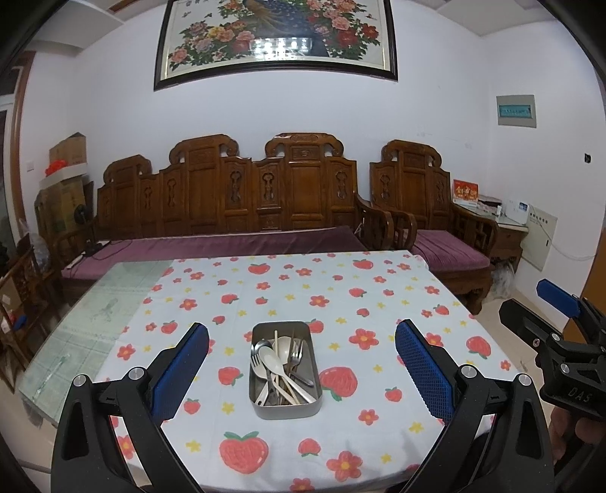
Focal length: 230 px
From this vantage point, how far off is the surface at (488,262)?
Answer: 106.5 centimeters.
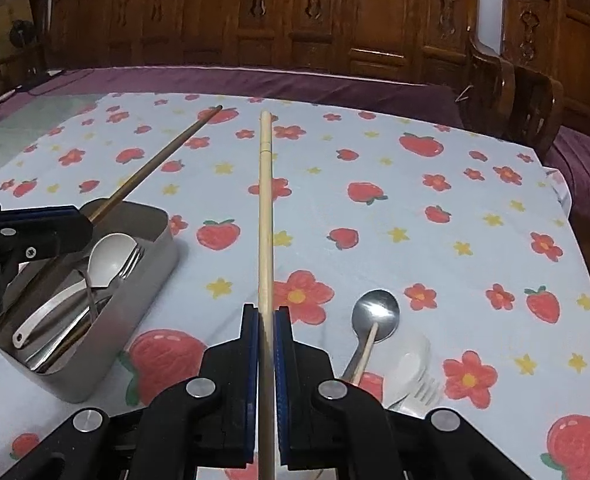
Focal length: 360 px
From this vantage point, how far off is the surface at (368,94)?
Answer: 104.7 centimeters.
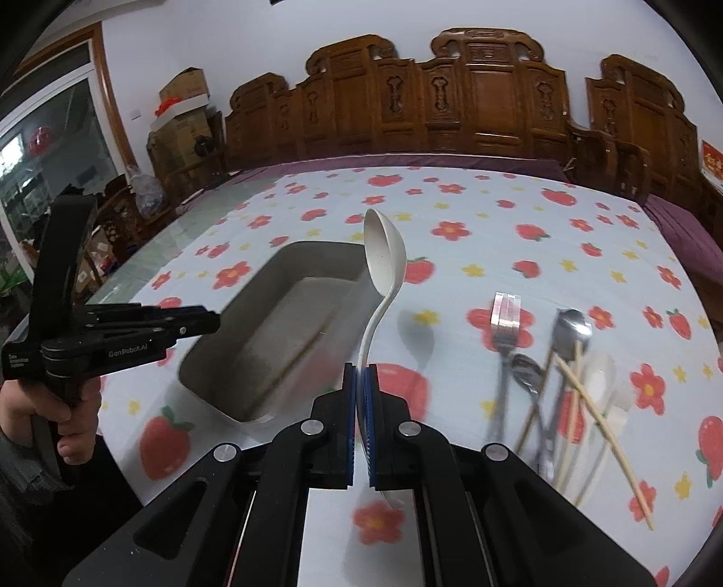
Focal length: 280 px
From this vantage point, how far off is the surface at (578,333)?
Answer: 19.5 centimeters.
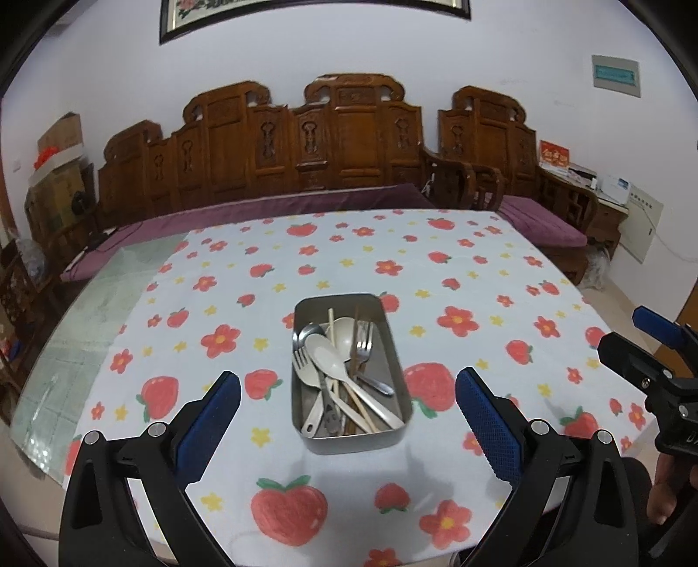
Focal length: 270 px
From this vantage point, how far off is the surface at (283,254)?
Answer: 58.9 centimeters.
